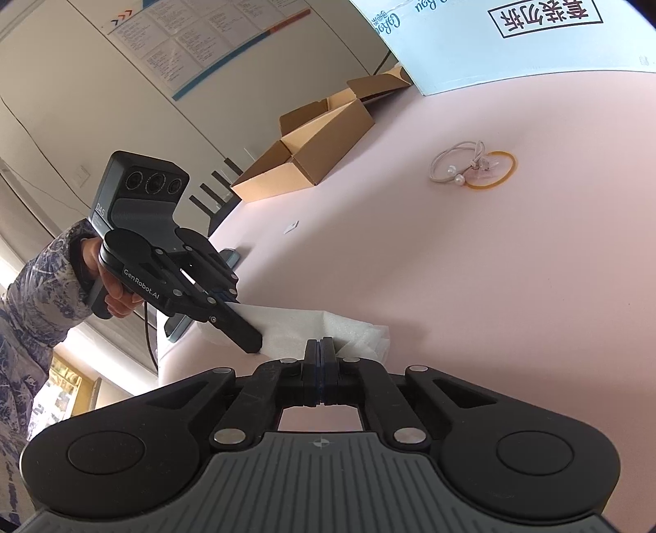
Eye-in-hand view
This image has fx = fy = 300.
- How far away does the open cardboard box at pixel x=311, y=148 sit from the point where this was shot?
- about 38.7 cm
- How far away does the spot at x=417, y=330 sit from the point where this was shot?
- about 14.3 cm
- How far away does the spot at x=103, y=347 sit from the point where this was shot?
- about 120.6 cm
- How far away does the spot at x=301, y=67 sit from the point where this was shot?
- about 162.3 cm
